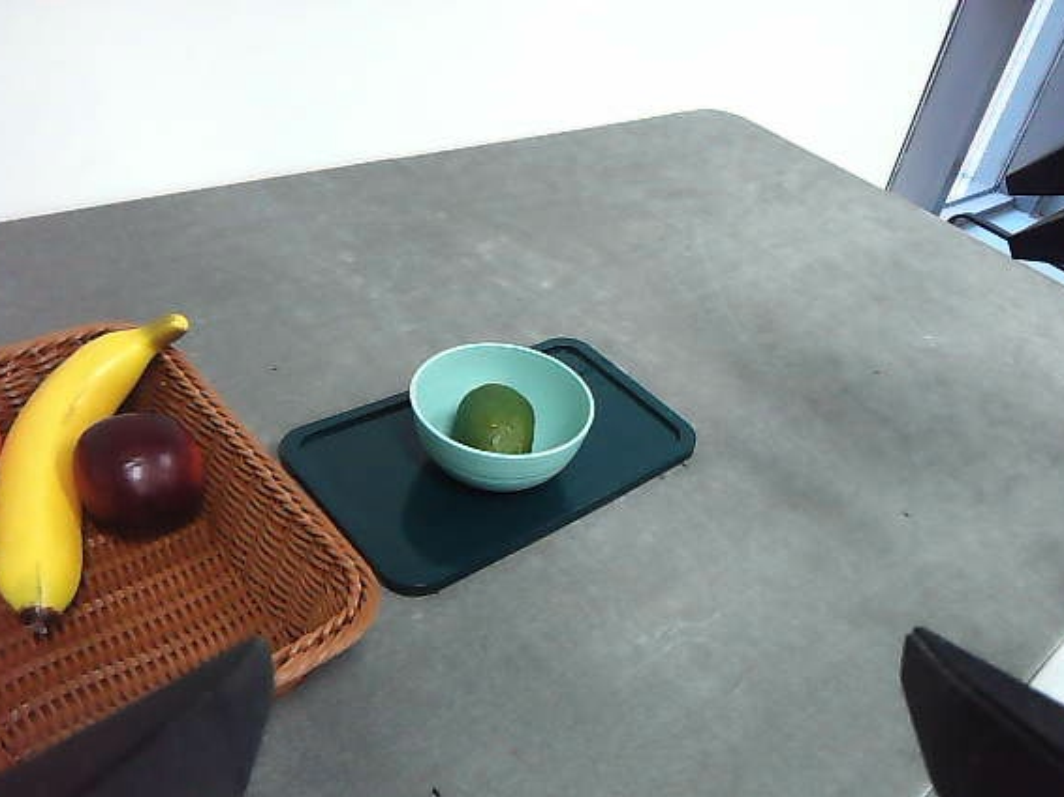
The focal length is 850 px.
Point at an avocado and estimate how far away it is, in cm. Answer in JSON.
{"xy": [493, 418], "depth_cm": 56.1}
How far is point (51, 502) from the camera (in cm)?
44.6
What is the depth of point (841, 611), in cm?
54.6
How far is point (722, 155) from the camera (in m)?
1.105
